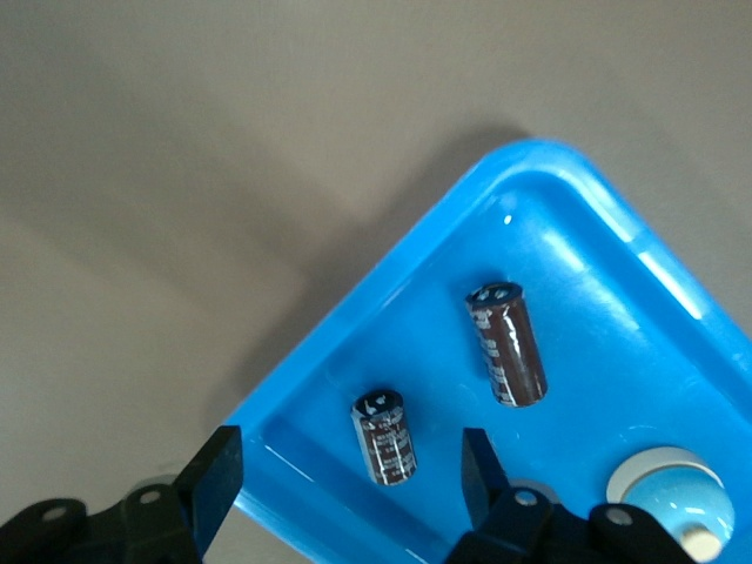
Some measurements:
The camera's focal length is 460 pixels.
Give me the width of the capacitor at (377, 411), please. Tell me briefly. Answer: 2.7 cm
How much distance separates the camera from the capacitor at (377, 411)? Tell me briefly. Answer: About 24.8 cm.
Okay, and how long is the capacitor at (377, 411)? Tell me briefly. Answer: close to 5.3 cm
